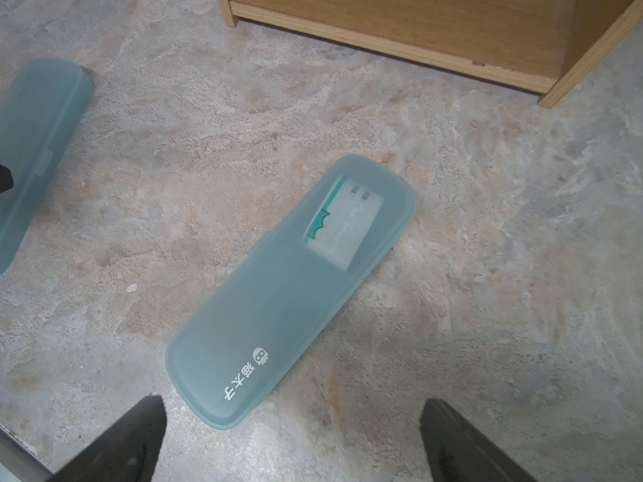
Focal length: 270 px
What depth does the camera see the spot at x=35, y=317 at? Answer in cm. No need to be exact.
About 20 cm
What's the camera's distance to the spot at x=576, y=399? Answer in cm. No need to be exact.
About 20 cm
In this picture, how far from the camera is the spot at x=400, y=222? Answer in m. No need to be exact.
About 0.22 m
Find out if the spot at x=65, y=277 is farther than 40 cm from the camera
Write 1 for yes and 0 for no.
0
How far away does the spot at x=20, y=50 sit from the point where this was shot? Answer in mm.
About 300 mm
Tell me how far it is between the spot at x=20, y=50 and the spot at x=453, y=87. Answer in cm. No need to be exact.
About 50 cm
